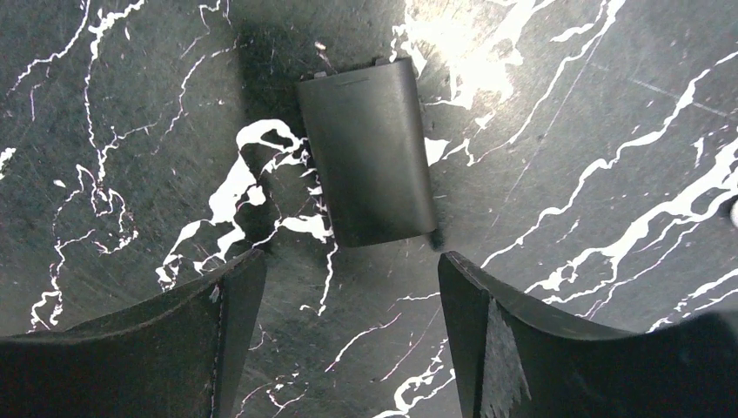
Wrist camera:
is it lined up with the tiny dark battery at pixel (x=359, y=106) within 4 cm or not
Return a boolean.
False
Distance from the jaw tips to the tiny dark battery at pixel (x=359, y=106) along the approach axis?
2.5 cm.
